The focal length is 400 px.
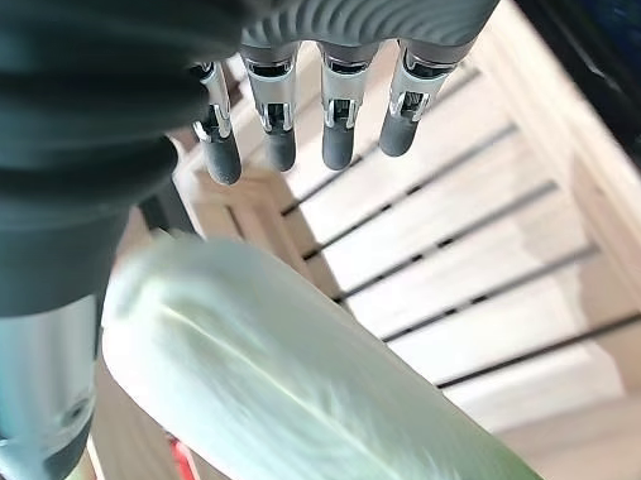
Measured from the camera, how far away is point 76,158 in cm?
5.2

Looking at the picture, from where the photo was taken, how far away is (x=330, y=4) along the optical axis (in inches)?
3.30

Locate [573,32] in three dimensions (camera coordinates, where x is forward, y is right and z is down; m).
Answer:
(0.376, 0.226, -0.186)

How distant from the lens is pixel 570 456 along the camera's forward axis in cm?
36.2

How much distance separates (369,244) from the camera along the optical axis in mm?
565

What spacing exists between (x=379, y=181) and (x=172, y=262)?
1.576ft

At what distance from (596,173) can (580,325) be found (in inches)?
7.20

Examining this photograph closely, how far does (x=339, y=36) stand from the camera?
9.6 centimetres

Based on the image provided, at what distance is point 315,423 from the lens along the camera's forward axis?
0.347 feet

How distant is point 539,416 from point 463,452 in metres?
0.43

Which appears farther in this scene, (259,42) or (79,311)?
(259,42)

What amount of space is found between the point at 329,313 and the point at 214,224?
1.477 ft

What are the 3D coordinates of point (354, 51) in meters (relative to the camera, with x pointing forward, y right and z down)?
(0.124, 0.010, -0.056)

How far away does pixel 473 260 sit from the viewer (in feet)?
1.64

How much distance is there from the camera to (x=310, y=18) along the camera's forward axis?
0.289ft

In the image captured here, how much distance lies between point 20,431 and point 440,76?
0.15 metres

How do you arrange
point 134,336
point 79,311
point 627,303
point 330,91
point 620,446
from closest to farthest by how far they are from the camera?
1. point 79,311
2. point 134,336
3. point 330,91
4. point 620,446
5. point 627,303

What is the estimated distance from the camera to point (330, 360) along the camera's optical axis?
0.11 metres

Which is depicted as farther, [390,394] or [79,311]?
[390,394]

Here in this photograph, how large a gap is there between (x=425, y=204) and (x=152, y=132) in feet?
1.64

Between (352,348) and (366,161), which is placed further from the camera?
(366,161)

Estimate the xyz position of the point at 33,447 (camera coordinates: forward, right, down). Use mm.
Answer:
(64, -48, 35)

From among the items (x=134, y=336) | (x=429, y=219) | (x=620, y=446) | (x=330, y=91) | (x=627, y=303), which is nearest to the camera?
(x=134, y=336)
